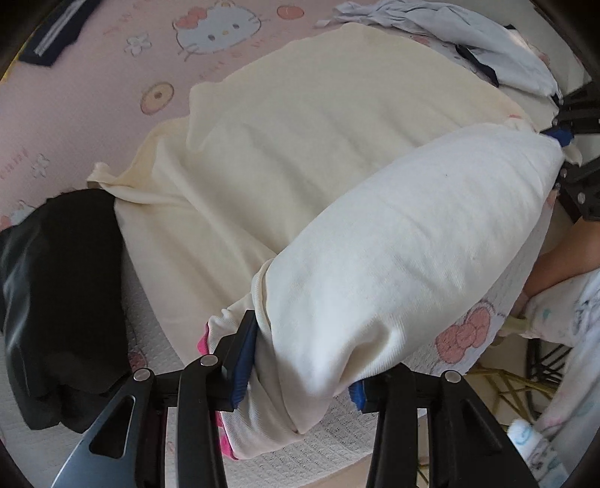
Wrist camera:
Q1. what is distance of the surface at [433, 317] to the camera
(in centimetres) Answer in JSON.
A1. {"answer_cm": 7.6}

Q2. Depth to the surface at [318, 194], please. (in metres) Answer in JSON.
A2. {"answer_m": 0.187}

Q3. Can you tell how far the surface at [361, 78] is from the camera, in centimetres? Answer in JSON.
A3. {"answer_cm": 21.8}

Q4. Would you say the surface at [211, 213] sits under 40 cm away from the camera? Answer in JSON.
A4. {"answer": true}

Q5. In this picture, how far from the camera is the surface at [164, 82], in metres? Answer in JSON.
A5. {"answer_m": 0.276}

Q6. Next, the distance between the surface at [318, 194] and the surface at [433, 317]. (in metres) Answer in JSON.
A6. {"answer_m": 0.138}

